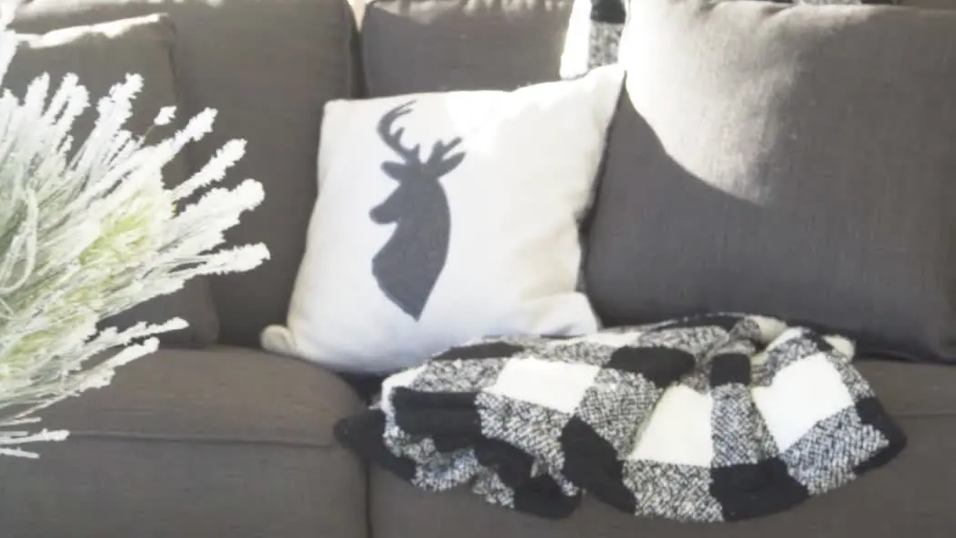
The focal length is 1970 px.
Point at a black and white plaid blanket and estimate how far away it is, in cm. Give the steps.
Pixel: (635, 417)
Edge pixels: (335, 432), (887, 417)
Size in pixels = √((887 - 335)² + (432 - 417)²) = 552 px
True size ≈ 65.3 cm
Depth = focal length × true size / size in pixels = 1970 × 65.3 / 552 = 233.0 cm
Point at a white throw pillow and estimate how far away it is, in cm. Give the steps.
Pixel: (447, 221)
Edge pixels: (276, 351), (620, 91)
Size in pixels = √((620 - 276)² + (351 - 91)²) = 431 px
True size ≈ 60.6 cm
Depth = focal length × true size / size in pixels = 1970 × 60.6 / 431 = 277.0 cm
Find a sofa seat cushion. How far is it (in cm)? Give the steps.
Pixel: (212, 401)
Edge pixels: (43, 413), (359, 399)
Size in pixels = √((359 - 43)² + (413 - 399)²) = 316 px
True size ≈ 38.9 cm
Depth = focal length × true size / size in pixels = 1970 × 38.9 / 316 = 242.5 cm
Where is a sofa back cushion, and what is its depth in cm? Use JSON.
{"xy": [250, 100], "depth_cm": 305.4}
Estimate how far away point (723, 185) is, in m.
2.684
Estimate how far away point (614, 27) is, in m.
3.022
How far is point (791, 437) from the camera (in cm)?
231.5
